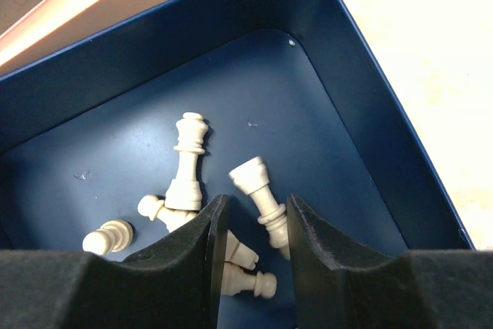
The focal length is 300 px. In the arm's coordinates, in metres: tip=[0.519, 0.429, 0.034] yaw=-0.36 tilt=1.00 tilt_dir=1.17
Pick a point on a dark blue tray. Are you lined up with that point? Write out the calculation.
Dark blue tray: pixel (72, 133)
Going straight down, the gripper lands at: (257, 199)
Gap right in the picture ≈ -0.097 m
Gap up in the picture ≈ 0.034 m
Picture right, in the arm's axes = (cos(yaw), sin(yaw)) = (cos(-0.36), sin(-0.36)) = (0.936, -0.352)
Picture up, in the arm's axes = (-sin(yaw), cos(yaw)) = (0.352, 0.936)
Move = gap right * picture right + gap up * picture up = -0.097 * (0.936, -0.352) + 0.034 * (0.352, 0.936) = (-0.079, 0.066) m
Goal = tip + move = (0.519, 0.429) + (-0.079, 0.066) = (0.440, 0.495) m
Length of the move = sqrt((-0.079)^2 + 0.066^2) = 0.103 m
Lined up (within 0.02 m)? 0.103 >= 0.02, so no
